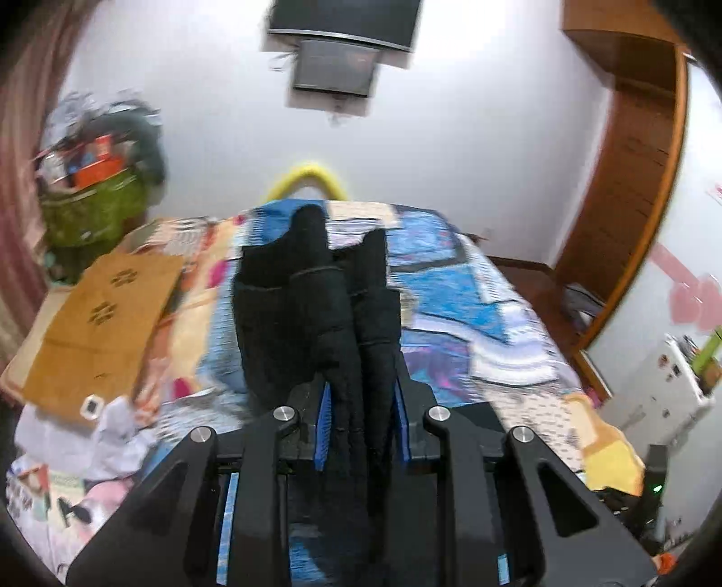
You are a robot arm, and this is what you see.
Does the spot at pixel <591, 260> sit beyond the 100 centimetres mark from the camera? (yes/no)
Yes
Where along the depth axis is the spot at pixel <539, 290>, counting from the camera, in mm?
1891 millimetres
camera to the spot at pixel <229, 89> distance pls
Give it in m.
1.007 metres
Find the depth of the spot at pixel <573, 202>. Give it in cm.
181.3 centimetres
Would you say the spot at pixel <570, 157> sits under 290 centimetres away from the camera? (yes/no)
Yes
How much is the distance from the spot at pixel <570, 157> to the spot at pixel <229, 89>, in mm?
2397 millimetres
